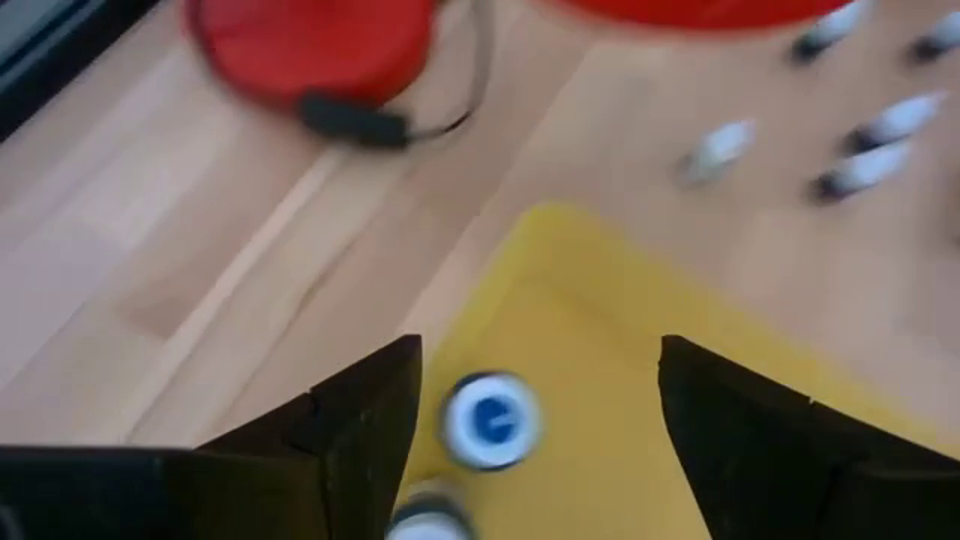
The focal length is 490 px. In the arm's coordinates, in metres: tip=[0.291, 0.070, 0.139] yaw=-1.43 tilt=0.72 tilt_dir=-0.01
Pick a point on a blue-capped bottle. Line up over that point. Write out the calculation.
Blue-capped bottle: pixel (491, 420)
Going straight down, the gripper lands at: (498, 387)
Offset right in the image ≈ -0.002 m
Offset up in the image ≈ -0.010 m
Image right, in the arm's axes = (cos(yaw), sin(yaw)) = (cos(-1.43), sin(-1.43)) = (0.140, -0.990)
Image up, in the arm's axes = (-sin(yaw), cos(yaw)) = (0.990, 0.140)
Move = offset right × image right + offset up × image up = -0.002 × (0.140, -0.990) + (-0.010) × (0.990, 0.140) = (-0.010, 0.001) m
Target = tip + move = (0.291, 0.070) + (-0.010, 0.001) = (0.281, 0.071) m
Length of the move = √((-0.010)² + 0.001²) = 0.010 m
Lined up before moving (within 0.02 m)? 0.010 < 0.02, so yes
